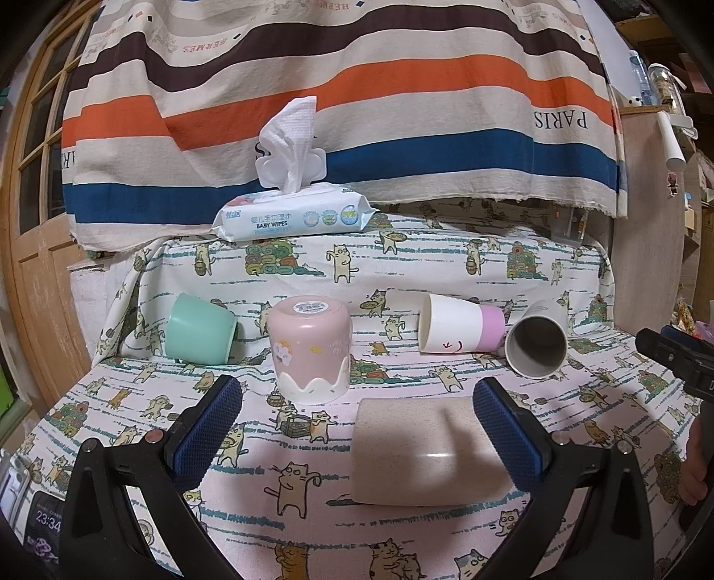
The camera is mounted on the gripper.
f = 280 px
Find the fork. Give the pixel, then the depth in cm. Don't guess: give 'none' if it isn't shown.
none

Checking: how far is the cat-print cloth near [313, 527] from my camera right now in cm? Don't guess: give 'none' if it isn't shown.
13.1 centimetres.

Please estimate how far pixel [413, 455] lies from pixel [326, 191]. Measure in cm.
32.2 centimetres.

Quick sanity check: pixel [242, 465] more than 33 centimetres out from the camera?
No.

